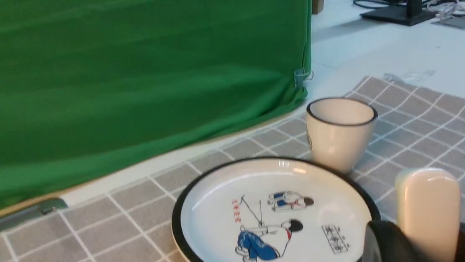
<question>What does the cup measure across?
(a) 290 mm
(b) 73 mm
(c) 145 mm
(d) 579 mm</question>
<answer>b</answer>
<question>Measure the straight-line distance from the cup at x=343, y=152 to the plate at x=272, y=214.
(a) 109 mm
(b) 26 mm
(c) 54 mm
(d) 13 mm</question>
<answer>a</answer>
